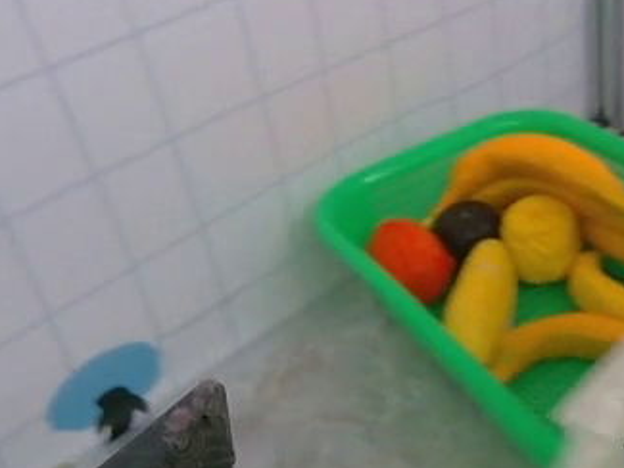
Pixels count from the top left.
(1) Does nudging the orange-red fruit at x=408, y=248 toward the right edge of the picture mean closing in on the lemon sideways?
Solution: yes
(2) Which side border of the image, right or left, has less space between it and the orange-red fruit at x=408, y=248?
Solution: right
